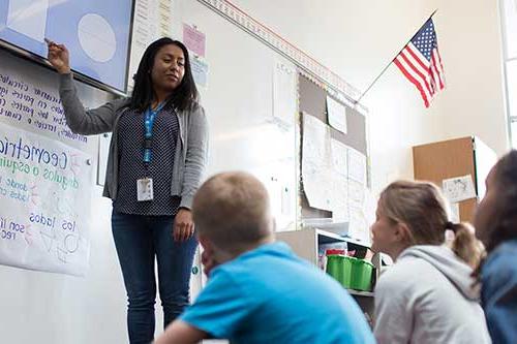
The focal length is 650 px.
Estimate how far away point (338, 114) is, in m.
4.145
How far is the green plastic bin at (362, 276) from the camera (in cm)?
323.6
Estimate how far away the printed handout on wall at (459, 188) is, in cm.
521.1
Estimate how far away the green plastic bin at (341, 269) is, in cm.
310.4
